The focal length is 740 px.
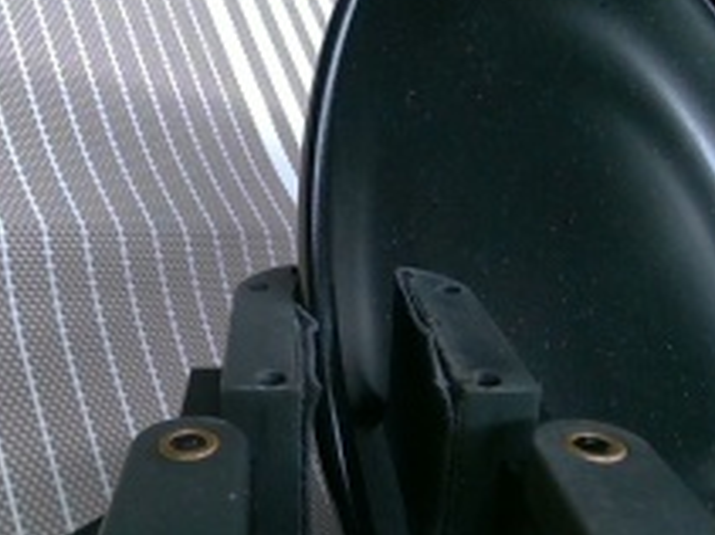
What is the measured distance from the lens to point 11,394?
0.182m

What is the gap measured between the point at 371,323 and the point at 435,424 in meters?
0.044

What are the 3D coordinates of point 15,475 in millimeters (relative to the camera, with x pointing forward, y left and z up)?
(173, 85, -52)

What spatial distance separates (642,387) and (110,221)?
0.541 feet

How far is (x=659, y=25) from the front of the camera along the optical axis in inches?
8.76

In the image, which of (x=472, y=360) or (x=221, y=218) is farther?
(x=221, y=218)

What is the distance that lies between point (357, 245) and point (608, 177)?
10.0 cm

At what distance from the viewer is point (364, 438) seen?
3.80 inches

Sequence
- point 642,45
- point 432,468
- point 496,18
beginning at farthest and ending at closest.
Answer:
point 642,45 > point 496,18 > point 432,468

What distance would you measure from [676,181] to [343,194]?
0.415 feet

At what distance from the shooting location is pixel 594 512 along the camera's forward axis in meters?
0.061

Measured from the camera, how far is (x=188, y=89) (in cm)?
29.6

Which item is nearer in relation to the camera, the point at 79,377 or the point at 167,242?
the point at 79,377

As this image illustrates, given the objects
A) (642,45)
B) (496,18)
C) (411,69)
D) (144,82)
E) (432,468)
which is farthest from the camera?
(144,82)

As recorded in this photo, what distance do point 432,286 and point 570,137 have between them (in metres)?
0.116

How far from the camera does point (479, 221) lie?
0.178 metres

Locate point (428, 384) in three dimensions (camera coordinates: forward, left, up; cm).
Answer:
(8.4, -0.8, -1.3)

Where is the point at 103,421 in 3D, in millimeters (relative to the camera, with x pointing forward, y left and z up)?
(198, 71, -43)

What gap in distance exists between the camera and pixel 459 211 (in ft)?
0.571

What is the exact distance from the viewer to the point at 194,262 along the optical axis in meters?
0.254

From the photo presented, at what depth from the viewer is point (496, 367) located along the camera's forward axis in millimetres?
81

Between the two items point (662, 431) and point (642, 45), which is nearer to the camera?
point (662, 431)
